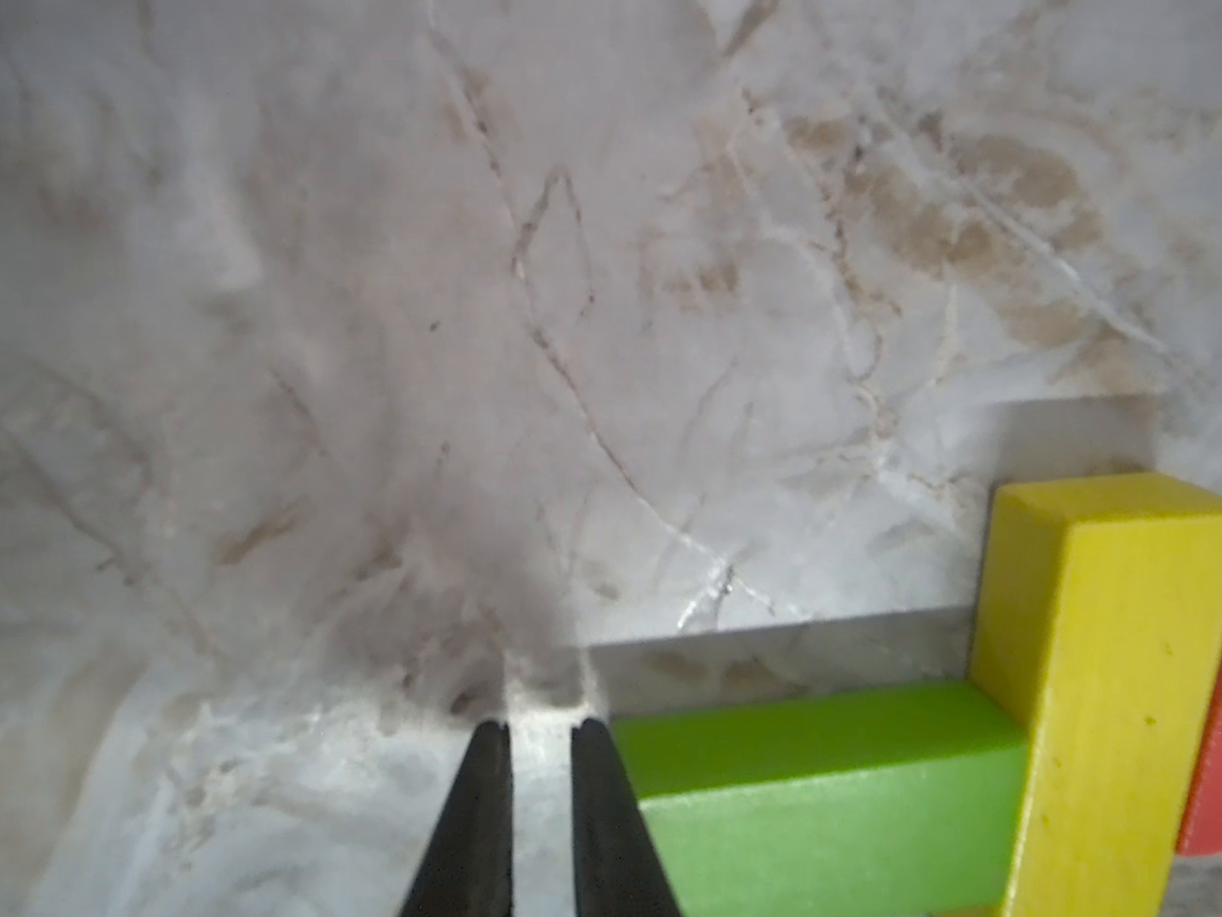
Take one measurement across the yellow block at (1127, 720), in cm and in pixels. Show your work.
True span ≈ 3.0 cm
Edge pixels: (993, 699), (1201, 732)
Span in pixels = √((1201 − 993)² + (732 − 699)²) = 211 px
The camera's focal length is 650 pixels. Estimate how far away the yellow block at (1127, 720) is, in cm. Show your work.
Depth = focal length × true span / span in pixels = 650 × 3.0 / 211 = 9.2 cm
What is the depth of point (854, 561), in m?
0.101
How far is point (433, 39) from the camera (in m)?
0.078
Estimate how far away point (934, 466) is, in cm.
9.8
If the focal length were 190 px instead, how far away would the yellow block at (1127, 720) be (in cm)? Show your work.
Depth = focal length × true span / span in pixels = 190 × 3.0 / 211 = 2.7 cm
